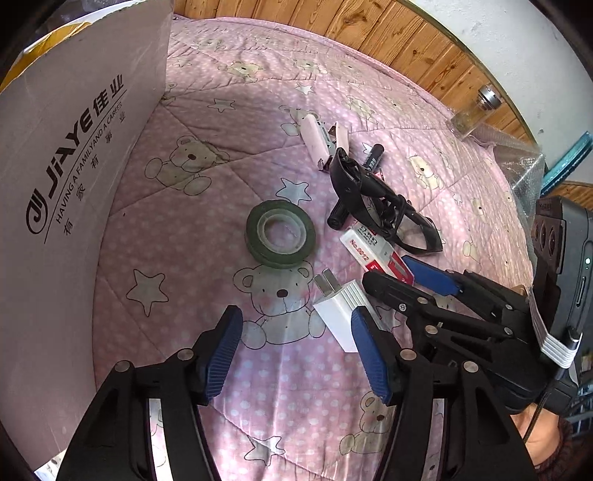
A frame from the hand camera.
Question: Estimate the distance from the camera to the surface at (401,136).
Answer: The surface at (401,136) is at a depth of 28.0 cm.

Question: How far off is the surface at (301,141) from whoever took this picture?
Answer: Judging by eye, the surface at (301,141) is 20.1 cm from the camera.

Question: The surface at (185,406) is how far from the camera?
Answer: The image puts the surface at (185,406) at a depth of 4.8 cm.

